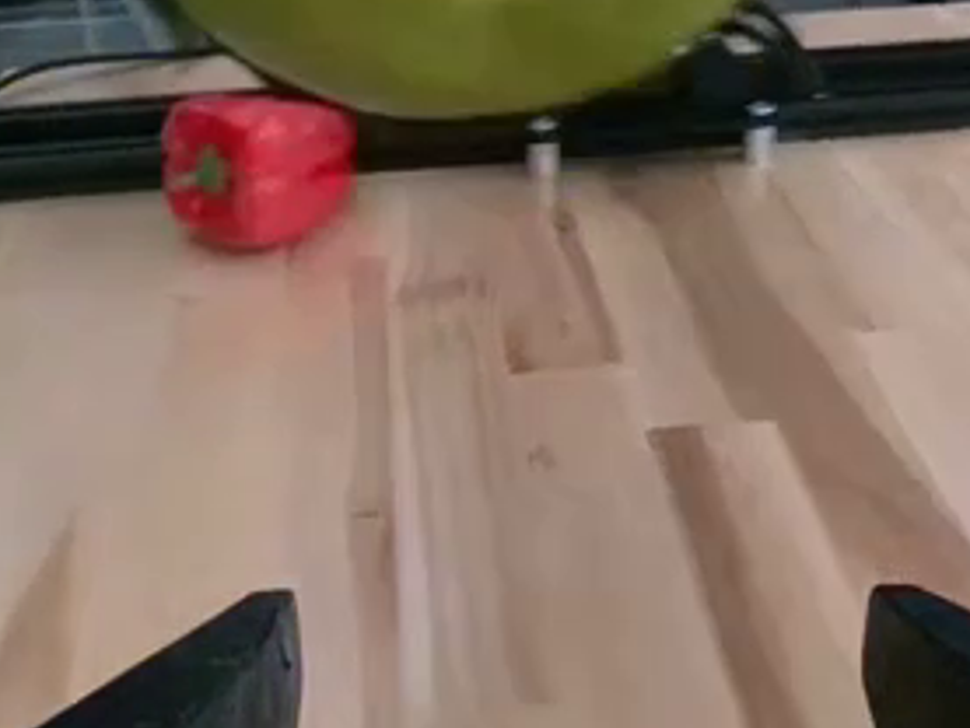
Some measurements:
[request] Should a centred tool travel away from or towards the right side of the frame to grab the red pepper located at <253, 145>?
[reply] Away from.
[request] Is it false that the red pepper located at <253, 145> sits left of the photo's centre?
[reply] No.
